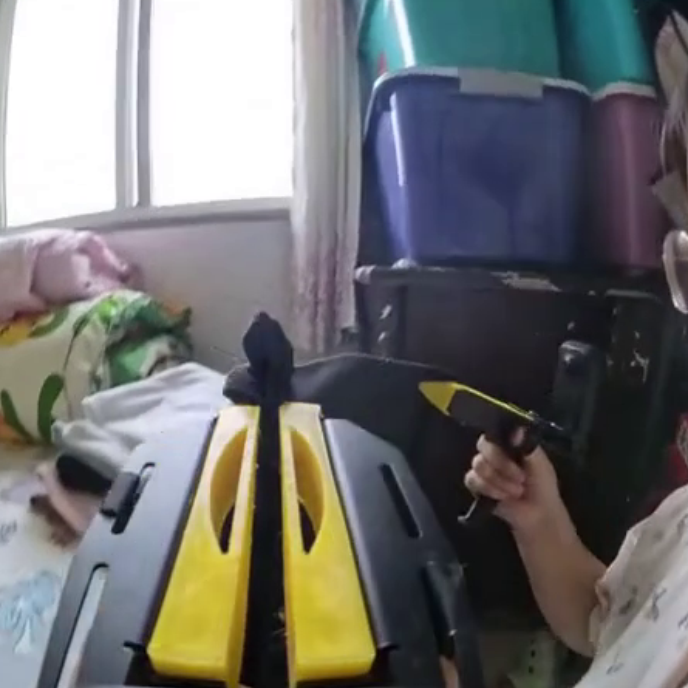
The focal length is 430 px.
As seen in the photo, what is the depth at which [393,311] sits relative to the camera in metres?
1.15

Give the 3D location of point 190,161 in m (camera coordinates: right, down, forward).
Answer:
(-0.806, -1.031, 2.220)

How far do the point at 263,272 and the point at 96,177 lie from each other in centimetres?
128.5

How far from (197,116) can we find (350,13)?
1.01 metres

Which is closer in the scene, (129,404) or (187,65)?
(129,404)

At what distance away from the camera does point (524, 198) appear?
44.48 inches

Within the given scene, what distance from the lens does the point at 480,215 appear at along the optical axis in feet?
3.77

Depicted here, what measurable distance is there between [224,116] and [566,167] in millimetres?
1791

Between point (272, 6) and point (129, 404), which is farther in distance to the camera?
point (272, 6)

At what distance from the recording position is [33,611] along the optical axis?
50.5cm

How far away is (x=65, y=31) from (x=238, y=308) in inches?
88.61

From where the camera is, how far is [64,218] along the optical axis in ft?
7.25

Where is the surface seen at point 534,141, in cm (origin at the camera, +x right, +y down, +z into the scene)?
(52.7, -54.9, 108.5)

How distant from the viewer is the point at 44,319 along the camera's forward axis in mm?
1277

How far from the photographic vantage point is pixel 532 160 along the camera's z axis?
3.612ft

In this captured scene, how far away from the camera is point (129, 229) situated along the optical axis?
209.8cm

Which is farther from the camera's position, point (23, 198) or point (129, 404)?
point (23, 198)

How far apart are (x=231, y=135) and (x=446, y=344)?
1.74 meters

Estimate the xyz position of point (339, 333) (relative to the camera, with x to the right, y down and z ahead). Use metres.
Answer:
(-0.017, -0.045, 1.811)

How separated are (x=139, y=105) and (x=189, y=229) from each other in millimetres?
922

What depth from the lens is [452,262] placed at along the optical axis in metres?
1.18
